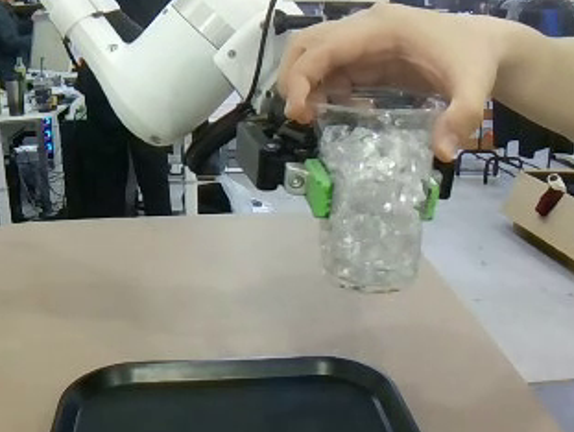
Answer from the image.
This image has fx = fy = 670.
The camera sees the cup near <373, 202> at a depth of 0.371 m.
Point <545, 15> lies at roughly 3.737 m from the camera.
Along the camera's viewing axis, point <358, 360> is 0.562 m out.
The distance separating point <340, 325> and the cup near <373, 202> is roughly 0.281 m.
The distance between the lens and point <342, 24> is 0.400 m.
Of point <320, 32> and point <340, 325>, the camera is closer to point <320, 32>.
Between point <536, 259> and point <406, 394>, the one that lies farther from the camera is point <536, 259>.
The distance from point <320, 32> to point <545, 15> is 3.829 m.
